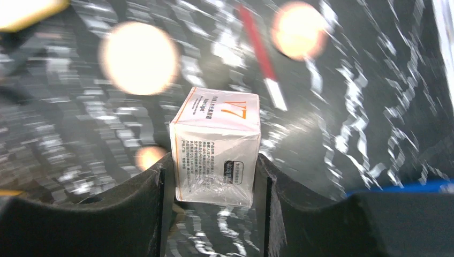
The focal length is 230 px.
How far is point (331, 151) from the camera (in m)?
0.32
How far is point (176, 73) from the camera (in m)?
0.30
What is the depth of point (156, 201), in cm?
9.4
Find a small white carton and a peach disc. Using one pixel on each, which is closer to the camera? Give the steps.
Small white carton: pixel (217, 142), depth ≈ 12.3 cm
Peach disc: pixel (140, 58), depth ≈ 29.2 cm
Depths: 12.3 < 29.2
Answer: small white carton
